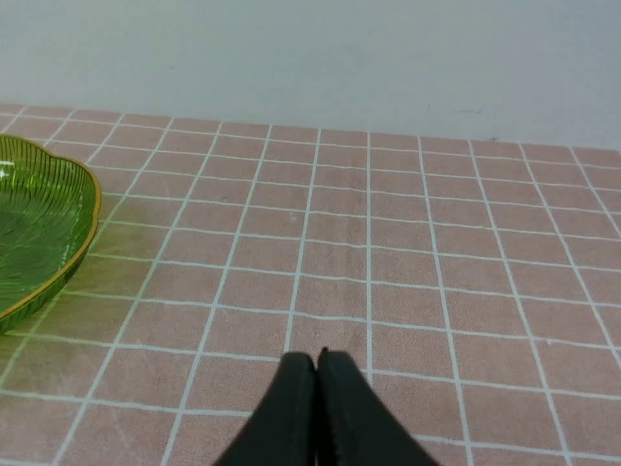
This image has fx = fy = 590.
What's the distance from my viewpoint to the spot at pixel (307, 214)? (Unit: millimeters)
Approximately 457 mm.
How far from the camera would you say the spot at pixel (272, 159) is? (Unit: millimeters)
526 mm or so.
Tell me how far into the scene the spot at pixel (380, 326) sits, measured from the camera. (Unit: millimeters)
I'd say 359 mm.
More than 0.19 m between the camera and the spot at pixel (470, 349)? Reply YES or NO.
YES.
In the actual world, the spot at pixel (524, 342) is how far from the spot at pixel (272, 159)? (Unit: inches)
My estimate is 10.6 in.
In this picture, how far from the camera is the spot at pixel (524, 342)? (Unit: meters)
Estimated at 0.356 m.
